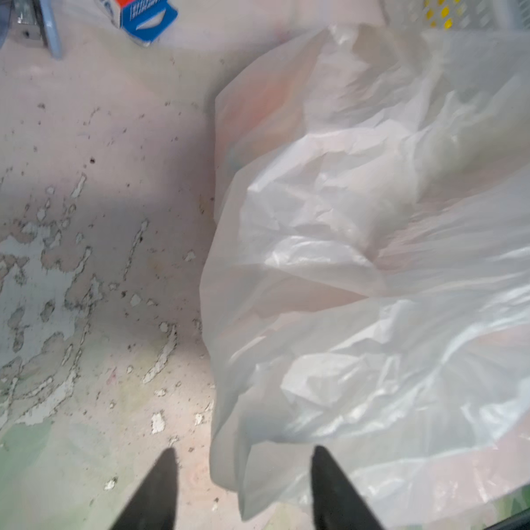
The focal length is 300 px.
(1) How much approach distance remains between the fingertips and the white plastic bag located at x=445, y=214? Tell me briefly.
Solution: 6.4 cm from the fingertips.
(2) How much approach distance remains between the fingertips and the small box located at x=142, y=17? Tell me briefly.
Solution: 20.6 cm from the fingertips.
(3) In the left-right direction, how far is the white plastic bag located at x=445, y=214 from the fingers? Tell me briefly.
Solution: Roughly 8.7 cm to the right.
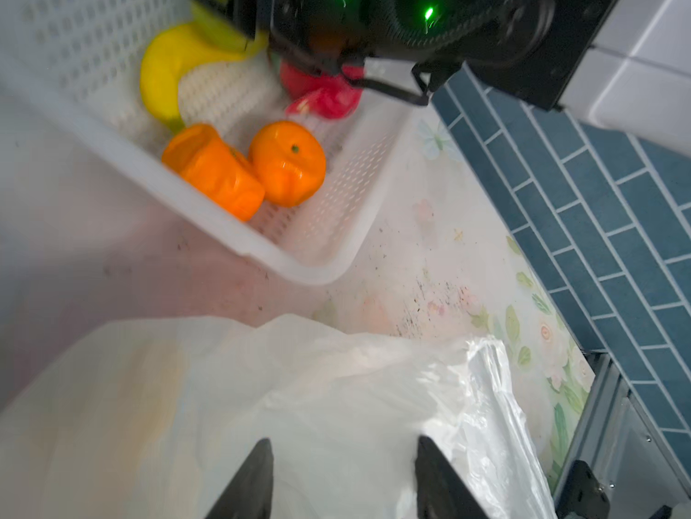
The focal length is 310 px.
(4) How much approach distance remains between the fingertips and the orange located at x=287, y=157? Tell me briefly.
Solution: 21.8 cm from the fingertips.
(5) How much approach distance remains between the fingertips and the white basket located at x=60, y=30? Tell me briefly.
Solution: 19.4 cm from the fingertips.
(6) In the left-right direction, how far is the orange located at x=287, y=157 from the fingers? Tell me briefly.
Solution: Roughly 4.9 cm to the left.
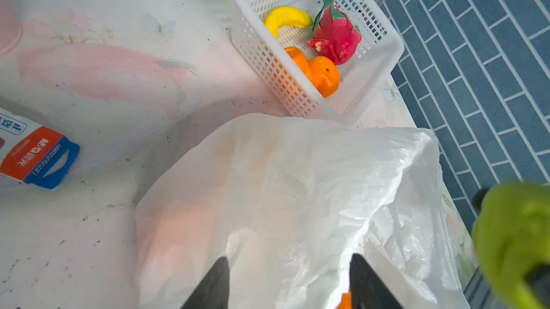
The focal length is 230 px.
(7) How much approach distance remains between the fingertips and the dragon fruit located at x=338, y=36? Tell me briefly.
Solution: 39.2 cm from the fingertips.
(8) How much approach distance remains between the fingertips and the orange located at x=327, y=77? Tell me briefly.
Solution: 33.5 cm from the fingertips.
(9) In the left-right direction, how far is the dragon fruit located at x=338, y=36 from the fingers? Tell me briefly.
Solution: Roughly 9.2 cm to the right.
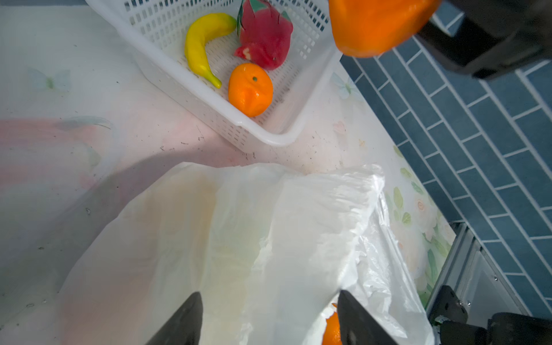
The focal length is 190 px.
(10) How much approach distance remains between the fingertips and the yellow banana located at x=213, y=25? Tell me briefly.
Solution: 33.3 cm from the fingertips.
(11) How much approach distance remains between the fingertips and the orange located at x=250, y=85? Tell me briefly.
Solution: 25.2 cm from the fingertips.
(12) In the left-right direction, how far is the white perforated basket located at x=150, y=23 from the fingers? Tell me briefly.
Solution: Roughly 16.1 cm to the left.
